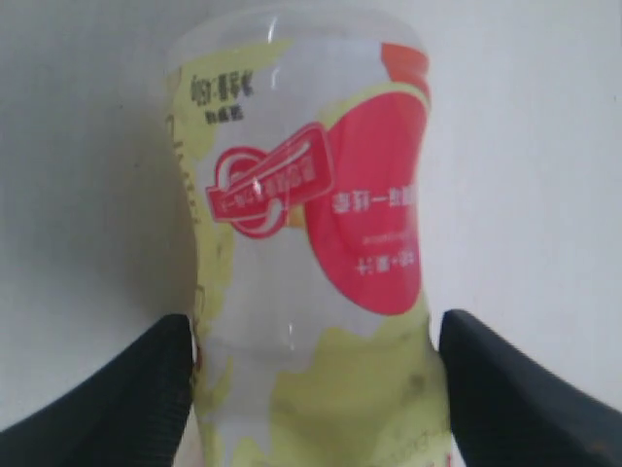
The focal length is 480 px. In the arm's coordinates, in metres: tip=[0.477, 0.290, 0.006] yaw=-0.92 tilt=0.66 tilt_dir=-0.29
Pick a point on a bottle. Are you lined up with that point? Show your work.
Bottle: at (311, 234)
Where the gripper would land if lowered straight down: (314, 349)
Error right in the picture ≈ -0.015 m
Error up in the picture ≈ 0.029 m
Picture right, in the arm's axes = (cos(yaw), sin(yaw)) = (cos(-0.92), sin(-0.92)) = (0.606, -0.796)
Picture up, in the arm's axes = (-sin(yaw), cos(yaw)) = (0.796, 0.606)
Move = error right × picture right + error up × picture up = -0.015 × (0.606, -0.796) + 0.029 × (0.796, 0.606) = (0.014, 0.030) m
Target = tip + move = (0.477, 0.290) + (0.014, 0.030) = (0.491, 0.320) m
Distance to move = √(0.014² + 0.030²) = 0.033 m
Lined up (within 0.02 m)? 0.033 ≥ 0.02, so no
